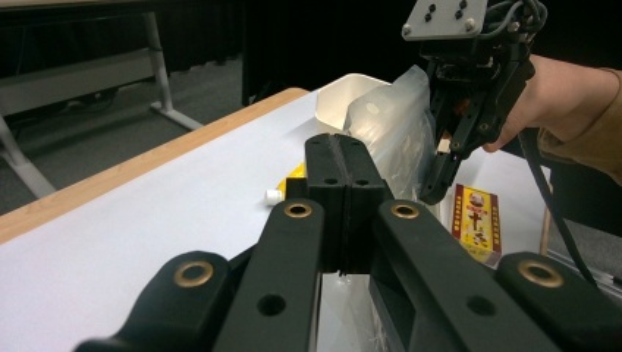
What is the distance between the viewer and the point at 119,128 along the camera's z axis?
5.869 feet

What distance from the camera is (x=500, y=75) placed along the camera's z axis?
0.744 feet

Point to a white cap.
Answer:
(273,197)

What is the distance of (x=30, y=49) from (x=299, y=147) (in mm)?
1906

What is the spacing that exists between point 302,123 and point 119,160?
51.74 inches

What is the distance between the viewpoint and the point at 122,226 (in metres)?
0.38

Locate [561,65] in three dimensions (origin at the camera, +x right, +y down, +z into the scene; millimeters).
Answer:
(214, -94, 268)

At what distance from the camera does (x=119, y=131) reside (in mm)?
1762

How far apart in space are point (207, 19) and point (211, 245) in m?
2.45

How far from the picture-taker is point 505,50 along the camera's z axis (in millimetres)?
222

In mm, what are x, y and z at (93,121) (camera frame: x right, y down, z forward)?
(-1249, -314, 1820)

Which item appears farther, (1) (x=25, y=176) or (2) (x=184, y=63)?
(2) (x=184, y=63)

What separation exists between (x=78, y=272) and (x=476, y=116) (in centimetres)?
40.1

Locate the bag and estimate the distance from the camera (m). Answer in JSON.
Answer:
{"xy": [393, 122], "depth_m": 0.161}

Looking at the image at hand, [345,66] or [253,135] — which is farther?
[345,66]

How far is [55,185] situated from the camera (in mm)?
1385

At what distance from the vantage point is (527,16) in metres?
0.21

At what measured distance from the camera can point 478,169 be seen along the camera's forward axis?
1.815 ft

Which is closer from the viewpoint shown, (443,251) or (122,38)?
(443,251)
